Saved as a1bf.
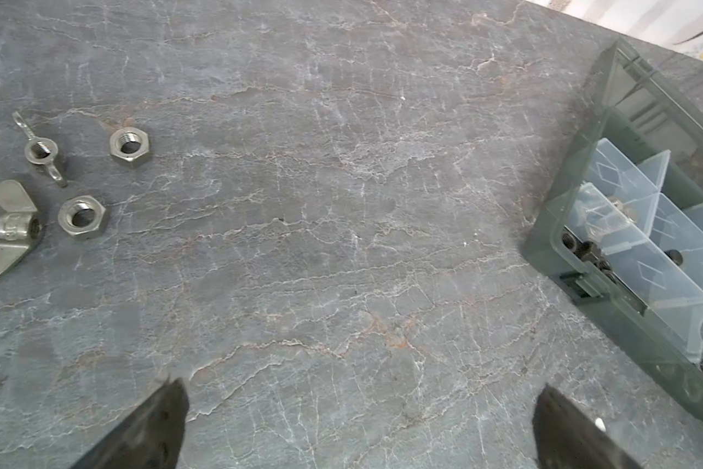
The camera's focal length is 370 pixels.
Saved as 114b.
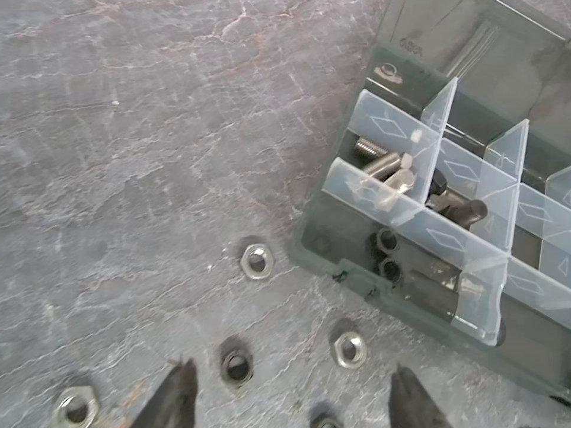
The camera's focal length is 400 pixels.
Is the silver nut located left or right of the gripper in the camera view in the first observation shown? left
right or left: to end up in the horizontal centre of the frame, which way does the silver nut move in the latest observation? right
